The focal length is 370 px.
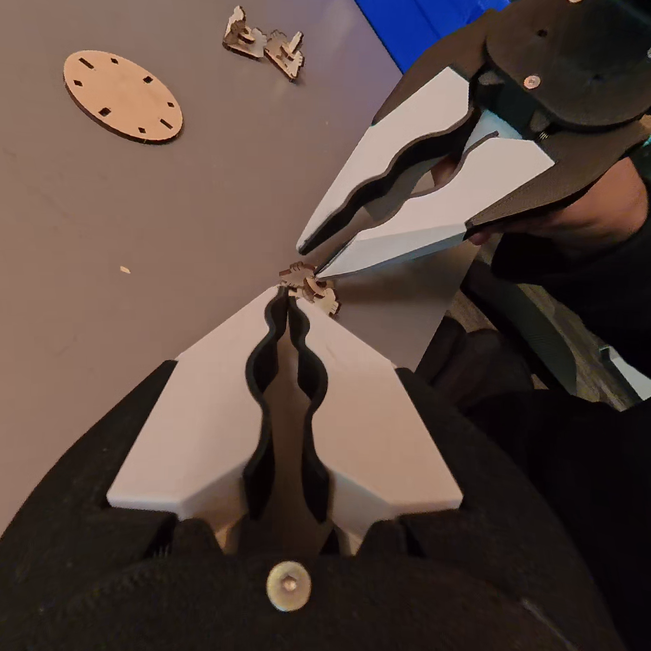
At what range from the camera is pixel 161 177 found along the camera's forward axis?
0.17 metres

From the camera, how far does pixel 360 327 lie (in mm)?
215

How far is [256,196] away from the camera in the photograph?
20.7 centimetres

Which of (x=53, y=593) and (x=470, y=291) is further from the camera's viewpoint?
(x=470, y=291)

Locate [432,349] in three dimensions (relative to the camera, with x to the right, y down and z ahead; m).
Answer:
(0.077, 0.018, 0.284)

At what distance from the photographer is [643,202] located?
229 millimetres

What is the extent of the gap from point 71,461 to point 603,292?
12.16 inches

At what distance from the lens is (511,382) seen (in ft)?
1.08

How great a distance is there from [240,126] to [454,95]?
12.3cm

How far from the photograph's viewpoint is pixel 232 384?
0.287 ft

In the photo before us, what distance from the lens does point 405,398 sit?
87 millimetres

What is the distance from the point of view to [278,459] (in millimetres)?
147

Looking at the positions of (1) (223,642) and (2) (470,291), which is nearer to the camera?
(1) (223,642)

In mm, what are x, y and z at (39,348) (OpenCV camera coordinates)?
(-91, 7, 111)

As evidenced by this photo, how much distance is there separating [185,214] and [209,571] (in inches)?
6.14

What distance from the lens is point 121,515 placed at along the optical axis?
59 millimetres

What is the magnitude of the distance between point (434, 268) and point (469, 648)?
27.7 cm

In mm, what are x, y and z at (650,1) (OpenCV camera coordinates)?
(122, -122, 155)

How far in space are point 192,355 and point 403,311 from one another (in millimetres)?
176

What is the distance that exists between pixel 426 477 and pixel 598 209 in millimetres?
209
